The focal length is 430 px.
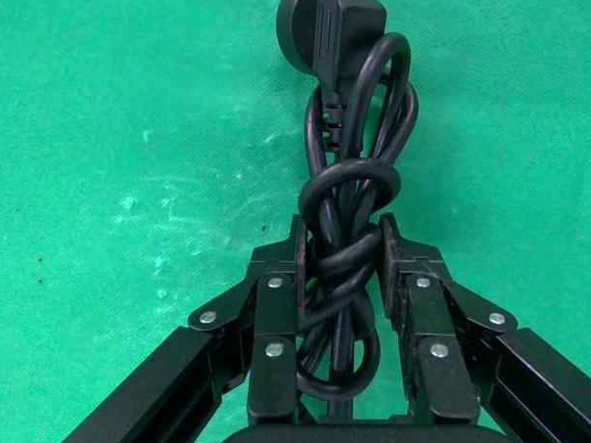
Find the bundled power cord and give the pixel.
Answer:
(346, 197)

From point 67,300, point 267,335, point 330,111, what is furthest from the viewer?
point 67,300

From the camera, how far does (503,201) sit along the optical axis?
0.166 m

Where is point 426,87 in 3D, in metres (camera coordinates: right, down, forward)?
(0.051, -0.052, 0.163)

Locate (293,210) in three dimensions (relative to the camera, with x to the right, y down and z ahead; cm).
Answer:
(-0.1, -0.4, 17.5)

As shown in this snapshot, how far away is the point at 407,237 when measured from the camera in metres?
0.171

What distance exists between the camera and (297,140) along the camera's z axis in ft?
0.560

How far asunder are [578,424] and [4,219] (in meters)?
0.212

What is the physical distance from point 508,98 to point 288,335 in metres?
0.128

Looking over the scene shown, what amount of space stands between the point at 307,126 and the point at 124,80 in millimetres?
79

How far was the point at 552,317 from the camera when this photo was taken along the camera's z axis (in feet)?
0.556

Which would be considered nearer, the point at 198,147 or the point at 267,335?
the point at 267,335

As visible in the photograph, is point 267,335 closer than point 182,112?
Yes

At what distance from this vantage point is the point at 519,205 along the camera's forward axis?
16.5cm

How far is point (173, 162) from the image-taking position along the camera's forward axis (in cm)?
17.6

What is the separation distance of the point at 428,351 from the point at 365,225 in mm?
64

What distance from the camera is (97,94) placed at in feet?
0.575

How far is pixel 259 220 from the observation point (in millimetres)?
177
